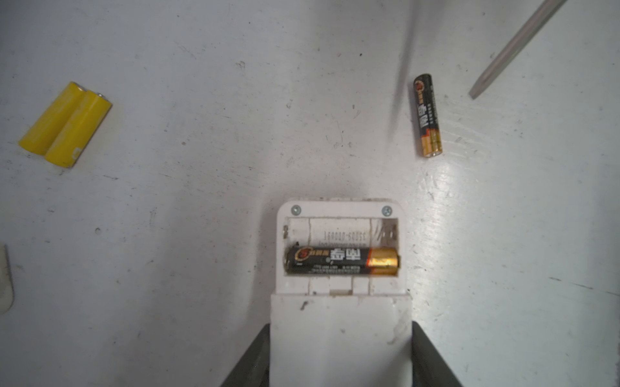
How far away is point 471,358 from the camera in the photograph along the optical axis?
11.9 centimetres

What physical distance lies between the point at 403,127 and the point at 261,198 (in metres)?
0.09

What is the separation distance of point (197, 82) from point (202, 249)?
9.5cm

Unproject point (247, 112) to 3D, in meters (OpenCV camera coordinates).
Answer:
(-0.052, -0.056, 0.130)

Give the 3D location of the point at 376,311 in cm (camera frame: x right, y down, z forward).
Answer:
(1.5, 3.4, 8.1)

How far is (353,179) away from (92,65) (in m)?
0.17

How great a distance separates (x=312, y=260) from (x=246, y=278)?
5.7cm

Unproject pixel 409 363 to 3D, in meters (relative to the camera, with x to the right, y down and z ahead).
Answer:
(0.027, 0.051, 0.080)

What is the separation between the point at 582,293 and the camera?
12.1cm

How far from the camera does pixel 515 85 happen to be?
13.0 cm

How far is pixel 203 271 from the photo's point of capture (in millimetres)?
123

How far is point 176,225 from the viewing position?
4.94 inches

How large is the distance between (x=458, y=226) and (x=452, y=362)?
6.9 centimetres

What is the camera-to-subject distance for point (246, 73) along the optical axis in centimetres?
13.2

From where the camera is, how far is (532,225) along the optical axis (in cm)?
12.4

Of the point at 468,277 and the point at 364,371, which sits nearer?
the point at 364,371

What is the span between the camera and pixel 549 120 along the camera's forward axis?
129mm

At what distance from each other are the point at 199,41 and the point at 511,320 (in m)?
0.24

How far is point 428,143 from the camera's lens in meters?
0.12

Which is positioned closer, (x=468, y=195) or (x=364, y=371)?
(x=364, y=371)

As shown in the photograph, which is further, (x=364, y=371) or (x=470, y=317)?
(x=470, y=317)
